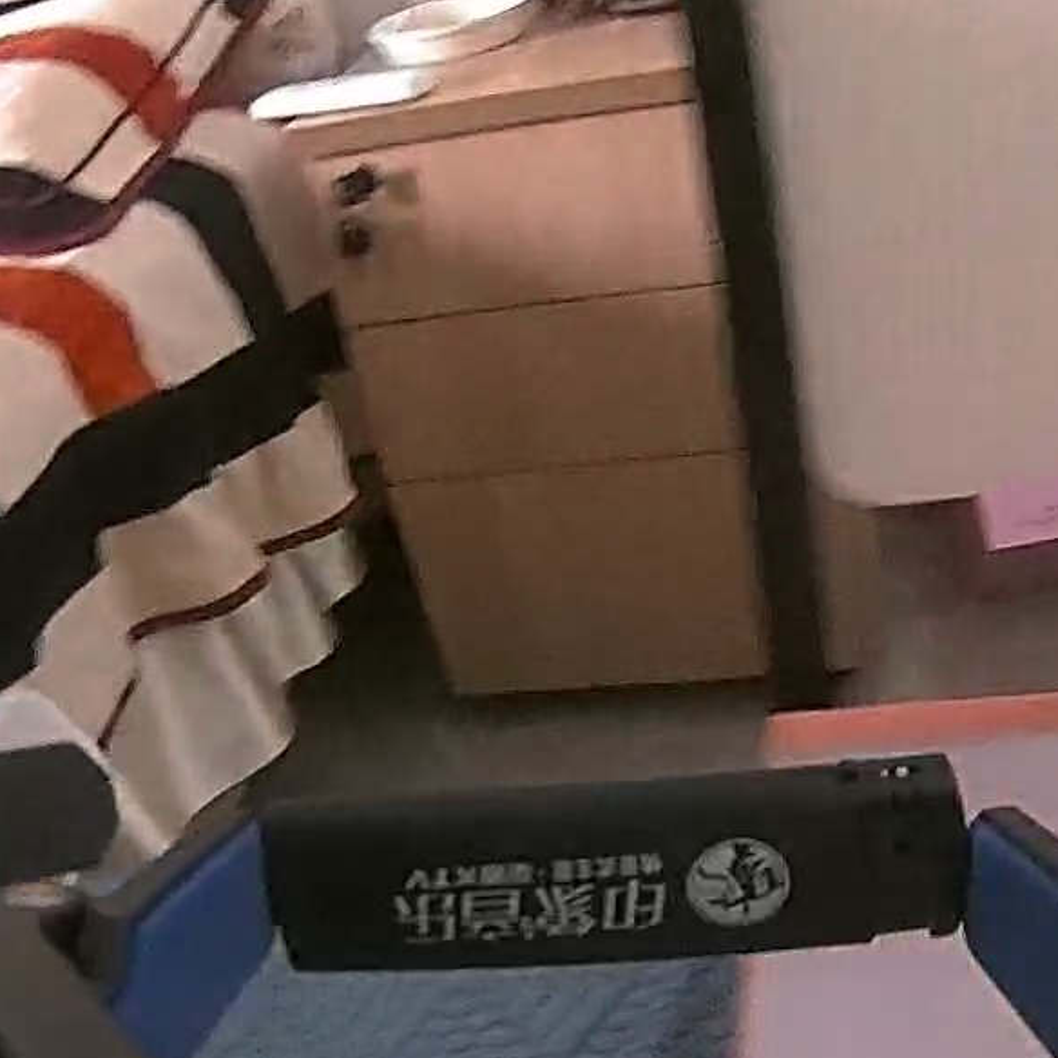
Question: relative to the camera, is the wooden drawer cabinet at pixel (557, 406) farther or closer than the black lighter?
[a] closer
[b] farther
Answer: [b]

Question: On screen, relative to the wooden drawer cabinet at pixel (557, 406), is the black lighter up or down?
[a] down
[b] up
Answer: [a]

